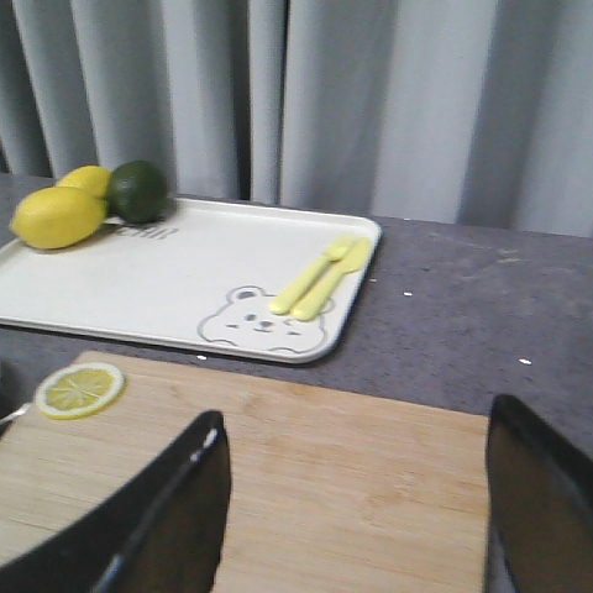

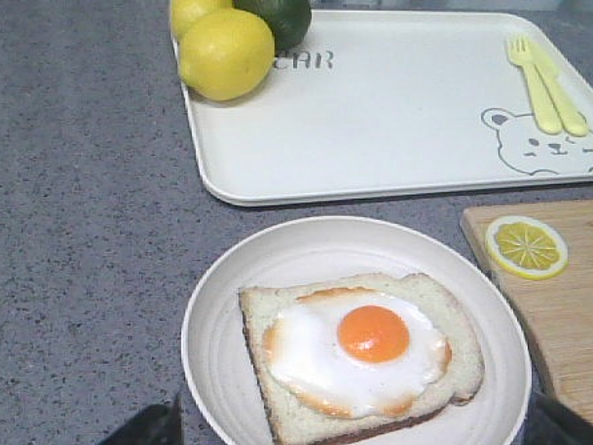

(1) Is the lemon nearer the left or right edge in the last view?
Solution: Right
